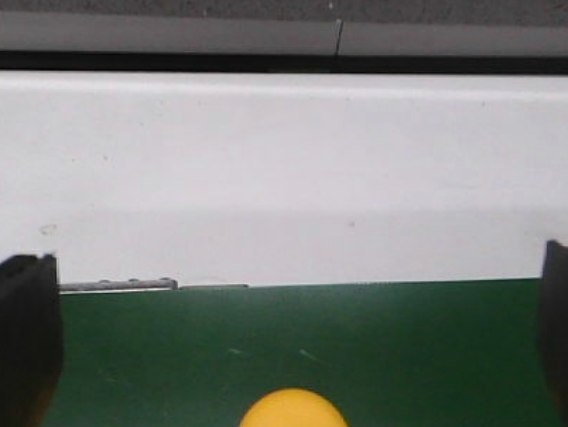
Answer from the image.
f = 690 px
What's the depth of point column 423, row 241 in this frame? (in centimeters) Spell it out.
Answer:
Forty-three centimetres
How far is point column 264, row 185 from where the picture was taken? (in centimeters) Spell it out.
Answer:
Forty-four centimetres
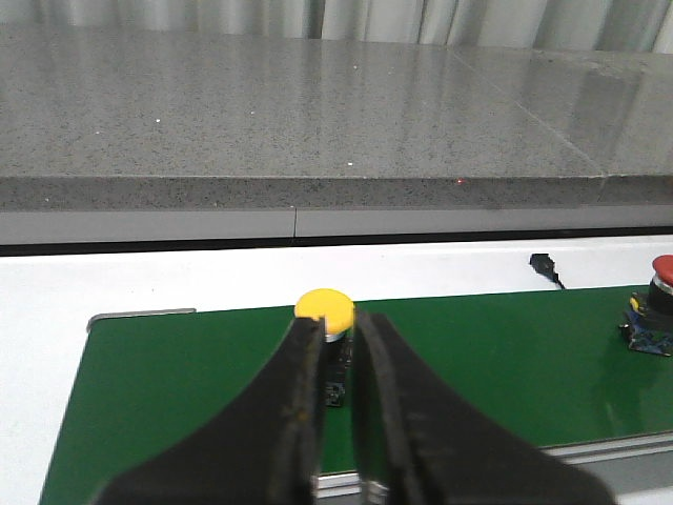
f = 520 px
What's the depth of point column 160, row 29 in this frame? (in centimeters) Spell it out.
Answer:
One hundred five centimetres
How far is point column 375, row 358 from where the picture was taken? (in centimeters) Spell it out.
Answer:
Nine centimetres
